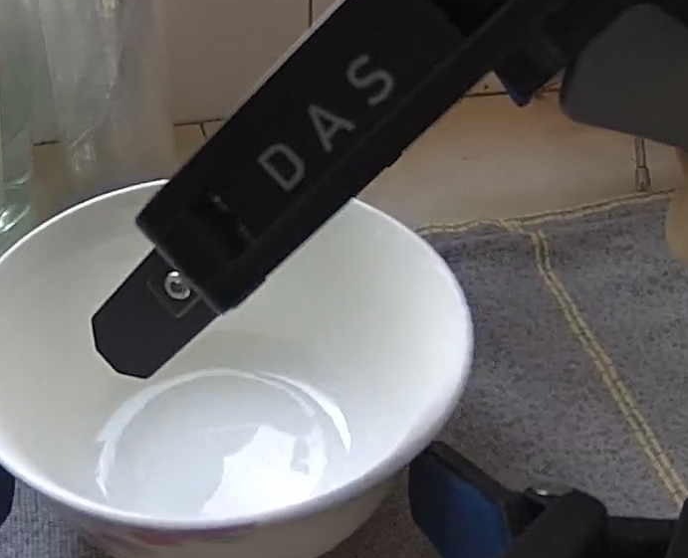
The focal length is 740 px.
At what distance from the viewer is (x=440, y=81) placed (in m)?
0.081

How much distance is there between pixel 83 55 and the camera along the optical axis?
251 mm

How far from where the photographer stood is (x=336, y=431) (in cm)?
18.3

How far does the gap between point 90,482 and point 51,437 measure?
15mm

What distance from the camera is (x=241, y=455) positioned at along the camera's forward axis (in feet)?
0.579

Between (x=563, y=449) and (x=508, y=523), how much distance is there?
101 millimetres

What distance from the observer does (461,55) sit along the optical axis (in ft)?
0.263

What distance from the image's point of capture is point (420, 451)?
0.427 ft

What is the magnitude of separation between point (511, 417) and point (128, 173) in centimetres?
17.4

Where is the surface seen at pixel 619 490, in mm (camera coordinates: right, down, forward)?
(78, 57, 189)

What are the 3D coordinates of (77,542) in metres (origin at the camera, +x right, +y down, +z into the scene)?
(-0.063, 0.065, 0.164)

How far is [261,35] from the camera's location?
1.101ft

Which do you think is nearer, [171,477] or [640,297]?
[171,477]

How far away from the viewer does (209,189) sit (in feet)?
0.294

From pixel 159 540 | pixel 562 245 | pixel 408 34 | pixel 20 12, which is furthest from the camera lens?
pixel 562 245

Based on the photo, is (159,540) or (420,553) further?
(420,553)

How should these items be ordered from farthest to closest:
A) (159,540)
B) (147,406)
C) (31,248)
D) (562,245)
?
(562,245) → (147,406) → (31,248) → (159,540)

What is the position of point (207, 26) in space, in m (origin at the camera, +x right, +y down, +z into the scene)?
(-0.060, -0.117, 0.324)

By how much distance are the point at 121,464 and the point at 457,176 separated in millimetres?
201

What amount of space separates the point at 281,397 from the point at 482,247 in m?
0.113

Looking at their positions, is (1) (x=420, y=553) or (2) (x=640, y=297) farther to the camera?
(2) (x=640, y=297)

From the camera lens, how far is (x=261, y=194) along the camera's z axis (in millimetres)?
89
